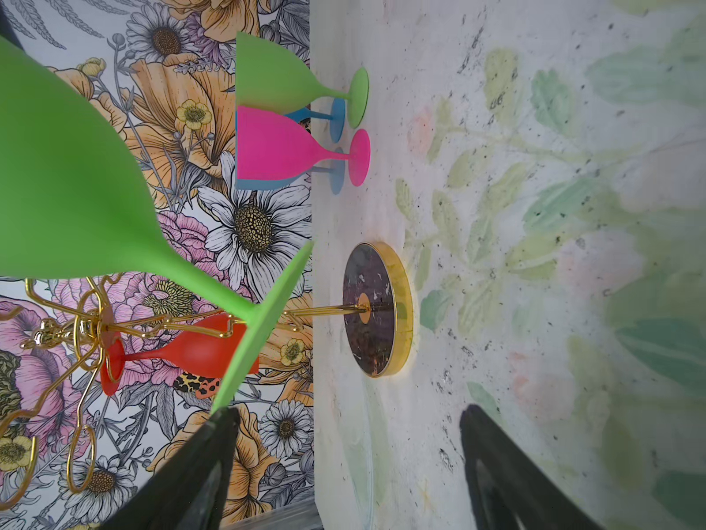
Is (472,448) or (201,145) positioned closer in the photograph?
(472,448)

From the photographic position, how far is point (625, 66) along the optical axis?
0.464ft

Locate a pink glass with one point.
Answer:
(276,146)

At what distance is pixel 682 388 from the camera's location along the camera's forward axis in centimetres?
13.0

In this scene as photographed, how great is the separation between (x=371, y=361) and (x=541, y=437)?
0.642ft

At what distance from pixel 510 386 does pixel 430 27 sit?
11.56 inches

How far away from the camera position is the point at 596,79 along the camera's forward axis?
15.3 cm

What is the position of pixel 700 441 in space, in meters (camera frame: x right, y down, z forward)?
(0.142, 0.067, 0.126)

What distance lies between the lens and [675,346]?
13.1 cm

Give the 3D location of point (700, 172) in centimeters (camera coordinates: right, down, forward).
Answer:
(14.1, -3.5, 12.1)

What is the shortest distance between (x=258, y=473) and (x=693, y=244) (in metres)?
0.821

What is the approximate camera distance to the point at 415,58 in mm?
295

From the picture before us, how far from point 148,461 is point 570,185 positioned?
0.819 meters

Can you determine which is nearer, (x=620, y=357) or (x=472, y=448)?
(x=472, y=448)

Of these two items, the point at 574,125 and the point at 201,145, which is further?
the point at 201,145

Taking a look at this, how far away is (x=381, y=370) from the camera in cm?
33.8

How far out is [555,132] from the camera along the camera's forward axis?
173 millimetres

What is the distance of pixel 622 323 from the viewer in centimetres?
14.8
